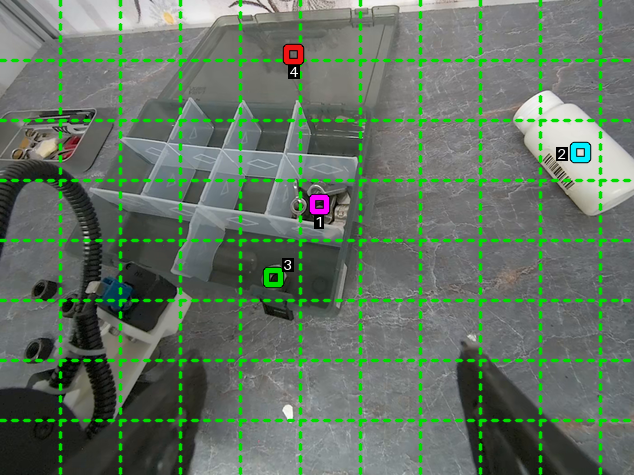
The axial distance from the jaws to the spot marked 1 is 21.9 centimetres.
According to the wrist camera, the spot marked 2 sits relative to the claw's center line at 0.4 centimetres up.
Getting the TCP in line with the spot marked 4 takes 5.2 centimetres to the left and 6.0 centimetres up.
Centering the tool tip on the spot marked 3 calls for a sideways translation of 5.3 centimetres to the left.
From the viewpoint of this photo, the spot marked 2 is 25.3 centimetres away.
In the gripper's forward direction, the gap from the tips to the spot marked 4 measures 42.2 centimetres.
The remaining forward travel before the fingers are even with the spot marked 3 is 17.5 centimetres.
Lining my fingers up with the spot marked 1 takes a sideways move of 0.9 centimetres to the left.
